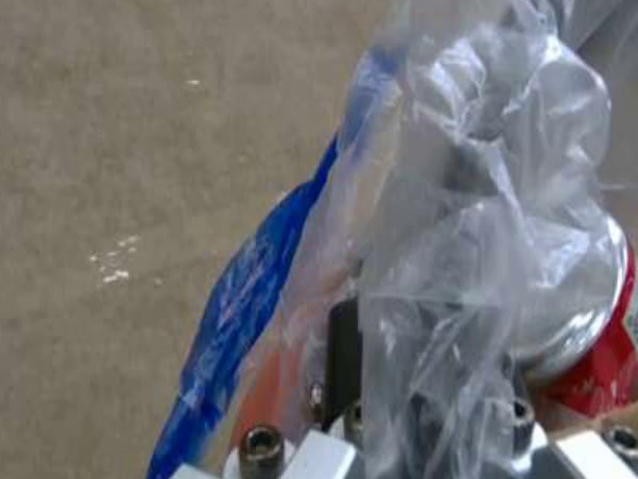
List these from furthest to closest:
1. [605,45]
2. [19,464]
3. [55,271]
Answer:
[55,271]
[19,464]
[605,45]

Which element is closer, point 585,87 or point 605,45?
point 585,87

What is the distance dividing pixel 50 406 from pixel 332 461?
1.329 ft

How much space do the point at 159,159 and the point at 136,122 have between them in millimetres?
49

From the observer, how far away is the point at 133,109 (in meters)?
0.620

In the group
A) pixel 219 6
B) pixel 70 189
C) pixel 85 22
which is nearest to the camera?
pixel 70 189

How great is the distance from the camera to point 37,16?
65.2 cm

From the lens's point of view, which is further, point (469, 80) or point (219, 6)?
point (219, 6)

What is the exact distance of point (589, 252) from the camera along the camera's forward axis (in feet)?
0.366

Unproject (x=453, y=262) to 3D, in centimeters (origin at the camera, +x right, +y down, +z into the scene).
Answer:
(2.6, 0.3, 9.8)

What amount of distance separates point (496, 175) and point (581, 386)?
47 mm

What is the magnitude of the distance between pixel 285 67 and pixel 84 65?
0.259 meters

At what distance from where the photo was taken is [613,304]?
115 millimetres

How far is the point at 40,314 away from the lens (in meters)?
0.455

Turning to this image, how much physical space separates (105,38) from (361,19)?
0.423 m

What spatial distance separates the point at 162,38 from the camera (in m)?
0.705

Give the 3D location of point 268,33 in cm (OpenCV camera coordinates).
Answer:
(-7.2, -22.7, 79.1)

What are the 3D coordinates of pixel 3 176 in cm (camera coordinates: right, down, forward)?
(-29.8, -4.3, 51.8)

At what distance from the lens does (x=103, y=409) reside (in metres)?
0.428

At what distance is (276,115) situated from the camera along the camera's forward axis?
0.699 m

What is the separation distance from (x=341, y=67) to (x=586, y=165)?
719 millimetres

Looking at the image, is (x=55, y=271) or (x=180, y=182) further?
(x=180, y=182)

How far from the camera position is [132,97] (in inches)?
24.81
